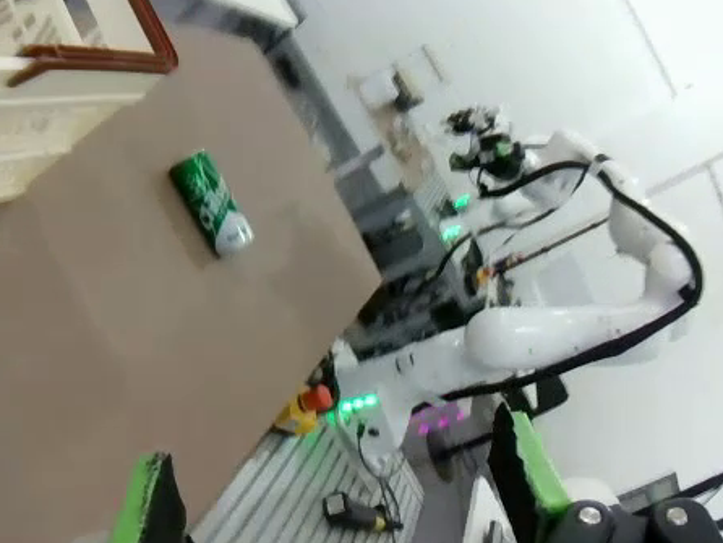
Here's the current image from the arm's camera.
How much is the distance from point <401, 269> to point <243, 315>? I need it in mm. Use a full sentence.
distance from point <401, 269> to point <243, 315> is roughly 2138 mm
Which is the more distant of point <558, 537> and point <106, 206>? Use a full sentence.
Given point <558, 537> and point <106, 206>, the farther one from the lens is point <106, 206>.
Find the difference in distance from the camera, point <401, 269> versus point <243, 315>. I need it in mm. Use a full sentence.
Relative to point <243, 315>, point <401, 269> is further back by 2110 mm.
Pick the farther one: point <524, 101> or point <198, 130>. Use a full sentence.
Seen from the camera, of point <524, 101> and point <198, 130> the further one is point <524, 101>.
Depth of point <162, 491> from the viewer? I need it in mm. Use a full sentence.
The camera is separated from point <162, 491> by 123 mm.
Measure how far point <558, 537> and point <524, 101> are from each other. I need it in mm. Use a full sentence.
The straight-line distance between point <558, 537> and point <524, 101> is 4513 mm.
